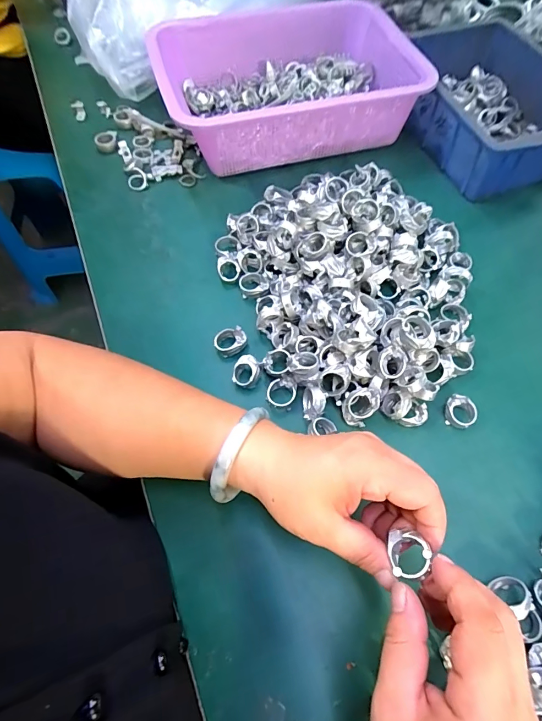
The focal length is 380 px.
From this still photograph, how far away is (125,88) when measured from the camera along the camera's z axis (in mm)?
551

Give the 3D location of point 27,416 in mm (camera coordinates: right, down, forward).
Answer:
(-160, 40, 271)

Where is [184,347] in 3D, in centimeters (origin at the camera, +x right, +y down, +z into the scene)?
(-8.0, -0.9, 37.8)

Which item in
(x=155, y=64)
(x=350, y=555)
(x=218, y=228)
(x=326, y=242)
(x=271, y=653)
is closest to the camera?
(x=350, y=555)

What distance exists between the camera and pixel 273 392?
1.115ft

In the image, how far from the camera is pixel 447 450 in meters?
0.30

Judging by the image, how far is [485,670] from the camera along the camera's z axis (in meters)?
0.14

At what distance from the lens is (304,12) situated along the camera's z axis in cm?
53.5

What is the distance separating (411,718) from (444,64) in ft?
2.37

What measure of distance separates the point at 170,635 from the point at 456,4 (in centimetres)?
79.8

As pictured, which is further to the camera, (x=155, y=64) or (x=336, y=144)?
(x=155, y=64)

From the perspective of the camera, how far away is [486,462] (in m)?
0.29

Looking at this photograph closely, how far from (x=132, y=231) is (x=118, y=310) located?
11.0 centimetres

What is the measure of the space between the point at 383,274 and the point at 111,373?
0.26 metres

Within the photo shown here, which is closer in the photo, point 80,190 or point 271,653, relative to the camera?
point 271,653

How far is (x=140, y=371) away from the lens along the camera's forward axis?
0.29m

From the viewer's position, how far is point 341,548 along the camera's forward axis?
20.1 cm

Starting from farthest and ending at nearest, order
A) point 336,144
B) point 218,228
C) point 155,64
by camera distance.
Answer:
1. point 155,64
2. point 336,144
3. point 218,228

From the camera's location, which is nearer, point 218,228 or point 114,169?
point 218,228

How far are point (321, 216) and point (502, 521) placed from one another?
314 mm

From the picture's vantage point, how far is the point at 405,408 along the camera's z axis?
0.30 metres

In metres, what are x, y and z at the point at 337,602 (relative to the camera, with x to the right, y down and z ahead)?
(0.048, 0.174, 0.251)

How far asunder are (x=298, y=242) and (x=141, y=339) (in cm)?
17.8
